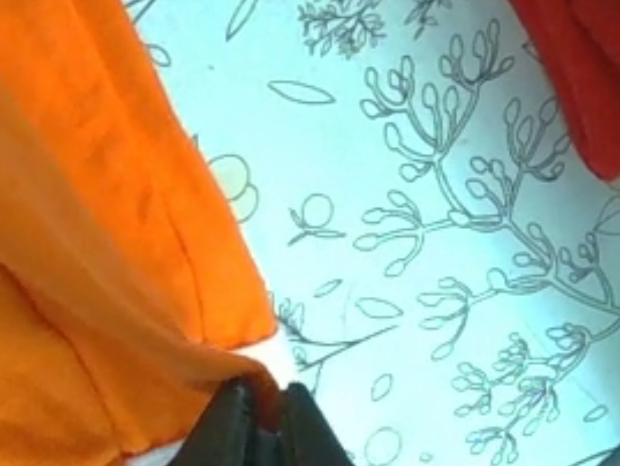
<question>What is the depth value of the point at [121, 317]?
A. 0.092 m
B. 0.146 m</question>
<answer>B.</answer>
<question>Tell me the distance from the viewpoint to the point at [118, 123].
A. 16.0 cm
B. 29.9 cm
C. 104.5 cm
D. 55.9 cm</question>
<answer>A.</answer>
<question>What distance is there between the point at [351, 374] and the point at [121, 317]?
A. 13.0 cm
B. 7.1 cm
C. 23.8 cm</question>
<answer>B.</answer>
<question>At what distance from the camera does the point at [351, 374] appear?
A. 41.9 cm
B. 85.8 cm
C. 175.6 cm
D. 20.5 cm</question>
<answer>D.</answer>
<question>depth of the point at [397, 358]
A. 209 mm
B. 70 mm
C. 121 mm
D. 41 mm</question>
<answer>A.</answer>
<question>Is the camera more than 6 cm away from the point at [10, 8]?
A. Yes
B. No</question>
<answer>A.</answer>
